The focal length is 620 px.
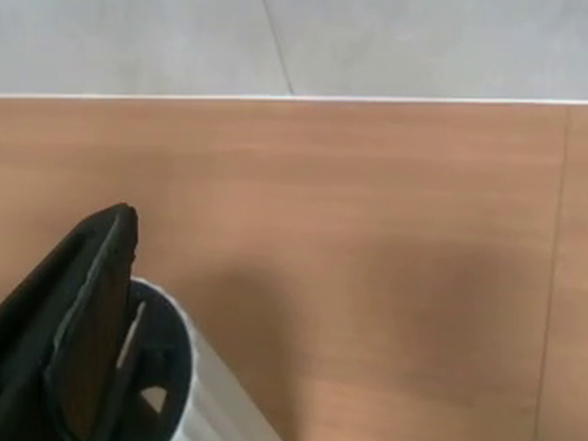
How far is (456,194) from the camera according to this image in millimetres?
612

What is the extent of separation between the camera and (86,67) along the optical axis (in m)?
0.882

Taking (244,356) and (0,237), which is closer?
(244,356)

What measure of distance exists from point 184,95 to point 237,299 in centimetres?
38.3

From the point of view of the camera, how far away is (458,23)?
0.652m

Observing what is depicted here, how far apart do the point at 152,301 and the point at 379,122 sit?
18.09 inches

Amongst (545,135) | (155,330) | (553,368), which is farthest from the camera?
(545,135)

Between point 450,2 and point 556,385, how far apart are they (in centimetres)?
39.5

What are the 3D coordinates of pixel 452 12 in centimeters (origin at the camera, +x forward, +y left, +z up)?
(64.3, -16.6, 21.7)

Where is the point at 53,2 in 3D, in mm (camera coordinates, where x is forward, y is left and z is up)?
(809, 303, 276)

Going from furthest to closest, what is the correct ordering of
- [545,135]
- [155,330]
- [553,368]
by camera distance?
[545,135] → [553,368] → [155,330]

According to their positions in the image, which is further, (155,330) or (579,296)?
(579,296)

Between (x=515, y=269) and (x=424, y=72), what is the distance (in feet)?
0.912

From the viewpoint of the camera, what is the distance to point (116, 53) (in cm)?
84.6

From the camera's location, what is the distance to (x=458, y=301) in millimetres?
526

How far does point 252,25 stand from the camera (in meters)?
0.742

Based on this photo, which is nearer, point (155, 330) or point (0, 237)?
point (155, 330)

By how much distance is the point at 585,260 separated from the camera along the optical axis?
20.64 inches

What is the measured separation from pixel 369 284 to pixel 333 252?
0.055 m

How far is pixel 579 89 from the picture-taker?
662 millimetres

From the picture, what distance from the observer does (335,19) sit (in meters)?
0.696

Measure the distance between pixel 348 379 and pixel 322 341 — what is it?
4.5cm

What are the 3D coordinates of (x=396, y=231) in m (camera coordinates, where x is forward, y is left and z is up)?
(0.596, -0.099, -0.011)
